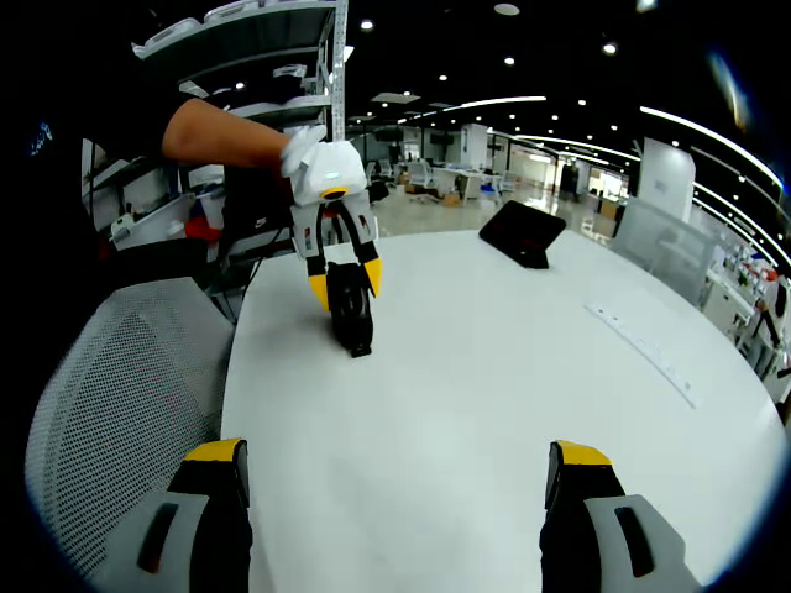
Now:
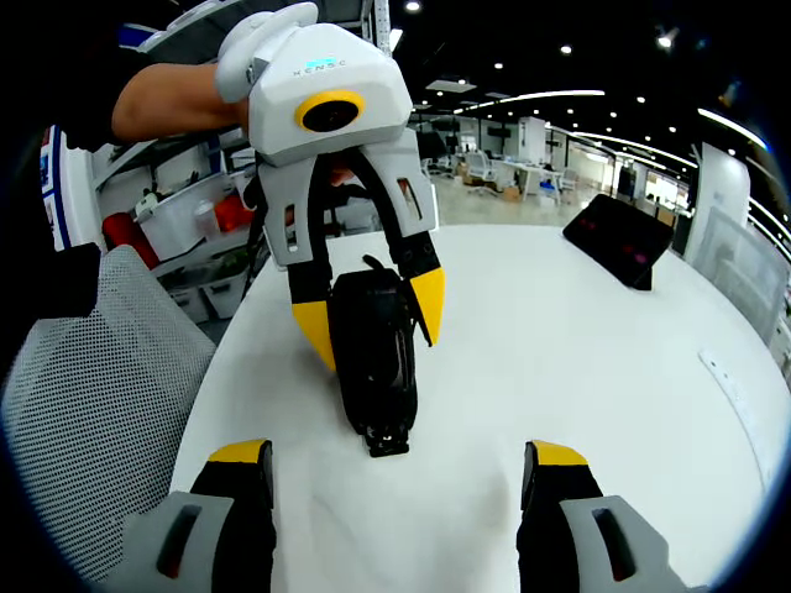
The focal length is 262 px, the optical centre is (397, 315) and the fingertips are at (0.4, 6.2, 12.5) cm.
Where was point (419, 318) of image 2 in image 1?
[369, 284]
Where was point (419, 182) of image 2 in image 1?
[369, 216]
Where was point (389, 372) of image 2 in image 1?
[361, 305]
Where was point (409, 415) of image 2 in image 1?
[369, 331]
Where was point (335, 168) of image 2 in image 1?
[329, 211]
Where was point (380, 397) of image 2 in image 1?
[353, 324]
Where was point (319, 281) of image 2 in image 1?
[321, 265]
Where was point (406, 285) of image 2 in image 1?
[361, 267]
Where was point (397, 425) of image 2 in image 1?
[364, 338]
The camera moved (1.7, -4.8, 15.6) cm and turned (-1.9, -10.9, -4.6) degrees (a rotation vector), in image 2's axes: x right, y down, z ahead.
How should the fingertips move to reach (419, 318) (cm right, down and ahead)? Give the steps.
In image 1: (369, 284)
Lens distortion: small
With the camera's turn undone = (369, 284) rotated by (1.9, 10.9, 4.6) degrees = (422, 275)
Disparity in y = 275 - 318 = -43 px
Pixels from centre = 275 - 315 = -40 px
Depth = (focal length × move down - pixels from centre × move ahead) / disparity = (262 × (-4.8) - (-40) × 15.6) / (-43) = (-1257.6 - (-624)) / (-43) = -633.6 / (-43) = 14.7 cm
Right of the camera = (x - centre x) × depth / focal length = (419 - 397) × 14.7 / 262 = 1.2 cm
Down from the camera = (y - centre y) × depth / focal length = (318 - 315) × 14.7 / 262 = 0.2 cm
From the fingertips = (right, down, depth) - fingertips = (1.2, 0.2, 14.7) - (0.4, 6.2, 12.5) = (0.8, -6.0, 2.2) cm
Would the fingertips close on that exact spot? no
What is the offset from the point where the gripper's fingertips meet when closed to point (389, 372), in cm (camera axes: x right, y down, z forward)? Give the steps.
In image 1: (361, 305)
Lens distortion: small
With the camera's turn undone = (361, 305) rotated by (1.9, 10.9, 4.6) degrees = (412, 296)
Disparity in y = 296 - 372 = -76 px
Pixels from centre = 296 - 315 = -19 px
Depth = (focal length × move down - pixels from centre × move ahead) / disparity = (262 × (-4.8) - (-19) × 15.6) / (-76) = (-1257.6 - (-296.4)) / (-76) = -961.2 / (-76) = 12.6 cm
Right of the camera = (x - centre x) × depth / focal length = (389 - 397) × 12.6 / 262 = -0.4 cm
Down from the camera = (y - centre y) × depth / focal length = (372 - 315) × 12.6 / 262 = 2.7 cm
From the fingertips = (right, down, depth) - fingertips = (-0.4, 2.7, 12.6) - (0.4, 6.2, 12.5) = (-0.8, -3.5, 0.1) cm
Would the fingertips close on that exact spot? no
